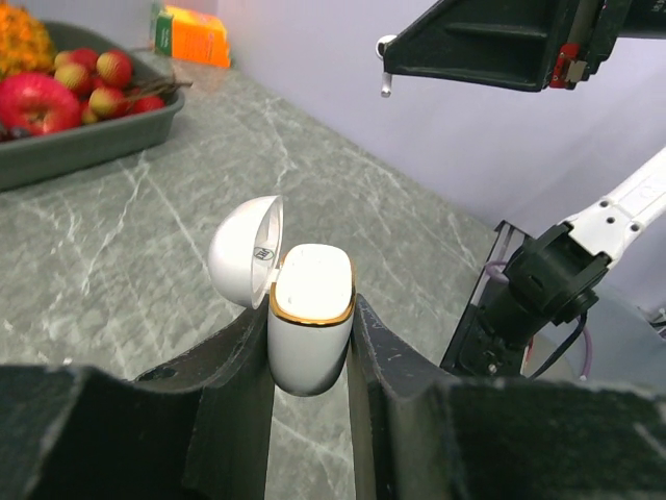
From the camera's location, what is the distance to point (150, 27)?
2.455 ft

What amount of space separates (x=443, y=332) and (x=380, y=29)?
0.522m

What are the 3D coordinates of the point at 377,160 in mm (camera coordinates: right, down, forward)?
(83, -167, 742)

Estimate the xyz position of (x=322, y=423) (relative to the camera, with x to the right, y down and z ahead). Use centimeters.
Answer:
(-0.8, 14.6, 34.7)

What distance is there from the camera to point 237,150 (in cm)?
60.8

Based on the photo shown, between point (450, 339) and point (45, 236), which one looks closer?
point (45, 236)

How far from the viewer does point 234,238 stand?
0.106 metres

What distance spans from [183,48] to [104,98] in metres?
0.343

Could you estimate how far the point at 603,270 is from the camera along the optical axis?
38.4 centimetres

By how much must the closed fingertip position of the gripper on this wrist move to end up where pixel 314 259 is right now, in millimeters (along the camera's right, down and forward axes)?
(1, -15, -25)

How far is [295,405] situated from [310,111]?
0.633 metres

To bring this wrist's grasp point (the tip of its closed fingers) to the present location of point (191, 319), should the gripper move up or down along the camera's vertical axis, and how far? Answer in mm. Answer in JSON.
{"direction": "down", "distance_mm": 44}

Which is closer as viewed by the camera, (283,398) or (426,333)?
(283,398)

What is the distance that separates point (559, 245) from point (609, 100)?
0.322 metres

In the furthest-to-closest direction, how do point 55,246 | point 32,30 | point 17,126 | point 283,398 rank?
point 32,30, point 17,126, point 55,246, point 283,398

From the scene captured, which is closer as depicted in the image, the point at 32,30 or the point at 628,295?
the point at 32,30

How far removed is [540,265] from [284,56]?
63.9 cm

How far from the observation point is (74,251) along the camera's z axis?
0.384 metres

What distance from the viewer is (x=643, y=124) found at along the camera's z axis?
572mm

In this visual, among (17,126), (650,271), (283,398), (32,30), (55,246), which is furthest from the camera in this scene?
(650,271)

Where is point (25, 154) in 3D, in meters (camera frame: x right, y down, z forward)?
(-0.292, -0.093, 0.384)

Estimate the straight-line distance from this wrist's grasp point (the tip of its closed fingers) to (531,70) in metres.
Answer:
0.158

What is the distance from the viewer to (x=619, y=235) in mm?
389

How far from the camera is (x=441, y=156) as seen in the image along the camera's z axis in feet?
2.409

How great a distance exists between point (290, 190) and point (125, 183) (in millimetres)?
212

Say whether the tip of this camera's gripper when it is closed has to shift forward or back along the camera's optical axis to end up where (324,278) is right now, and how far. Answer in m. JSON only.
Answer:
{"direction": "back", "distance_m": 0.033}

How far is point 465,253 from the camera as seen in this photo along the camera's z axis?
2.041 ft
